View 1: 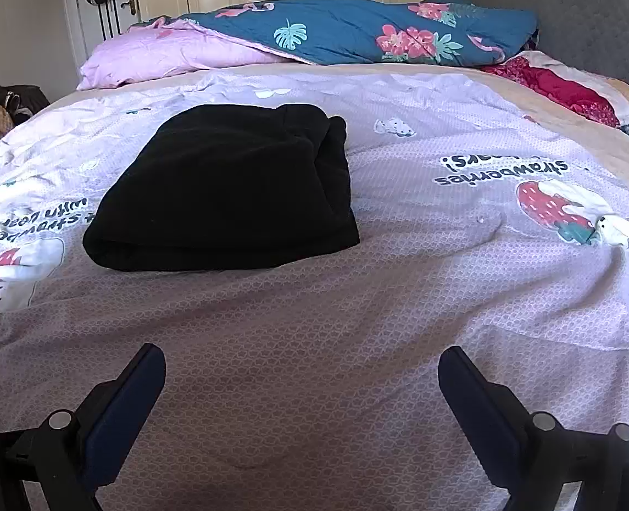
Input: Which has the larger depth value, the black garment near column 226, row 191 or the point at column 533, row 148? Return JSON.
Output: {"answer": "point at column 533, row 148"}
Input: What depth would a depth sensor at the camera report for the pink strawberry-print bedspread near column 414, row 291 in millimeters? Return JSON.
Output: {"answer_mm": 190}
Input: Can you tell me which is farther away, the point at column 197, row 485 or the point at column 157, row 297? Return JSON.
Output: {"answer": "point at column 157, row 297"}
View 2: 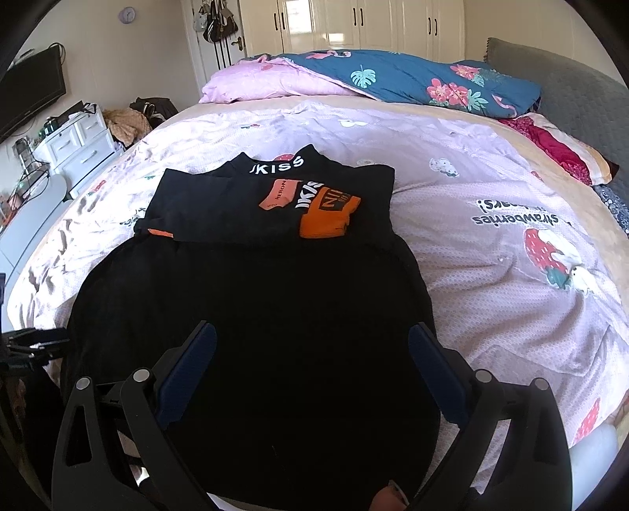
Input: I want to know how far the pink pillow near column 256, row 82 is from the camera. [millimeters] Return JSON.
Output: {"answer_mm": 954}
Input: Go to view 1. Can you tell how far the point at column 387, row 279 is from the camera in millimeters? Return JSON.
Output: {"answer_mm": 200}
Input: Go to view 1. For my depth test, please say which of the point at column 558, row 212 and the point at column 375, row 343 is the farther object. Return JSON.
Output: {"answer": "point at column 558, row 212"}
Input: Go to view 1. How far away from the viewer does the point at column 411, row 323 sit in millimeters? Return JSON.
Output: {"answer_mm": 173}
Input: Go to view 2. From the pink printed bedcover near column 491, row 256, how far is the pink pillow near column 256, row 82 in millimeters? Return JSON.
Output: {"answer_mm": 1242}
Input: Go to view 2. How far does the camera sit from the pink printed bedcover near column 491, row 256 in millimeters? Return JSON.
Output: {"answer_mm": 226}
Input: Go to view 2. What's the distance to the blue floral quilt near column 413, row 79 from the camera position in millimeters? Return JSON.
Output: {"answer_mm": 725}
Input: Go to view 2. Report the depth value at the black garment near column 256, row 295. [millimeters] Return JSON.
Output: {"answer_mm": 208}
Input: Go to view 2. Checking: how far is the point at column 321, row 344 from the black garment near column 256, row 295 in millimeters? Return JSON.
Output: {"answer_mm": 75}
